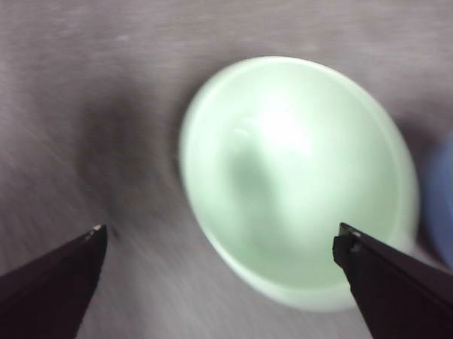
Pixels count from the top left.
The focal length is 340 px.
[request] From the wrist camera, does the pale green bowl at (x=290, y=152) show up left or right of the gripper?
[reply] right
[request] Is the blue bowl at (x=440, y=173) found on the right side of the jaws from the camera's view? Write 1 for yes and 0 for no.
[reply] 1
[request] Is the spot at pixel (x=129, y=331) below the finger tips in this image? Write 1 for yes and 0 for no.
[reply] 1
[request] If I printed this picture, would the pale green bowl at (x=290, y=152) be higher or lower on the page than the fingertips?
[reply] higher
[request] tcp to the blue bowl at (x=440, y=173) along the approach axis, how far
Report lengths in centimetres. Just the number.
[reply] 10.8
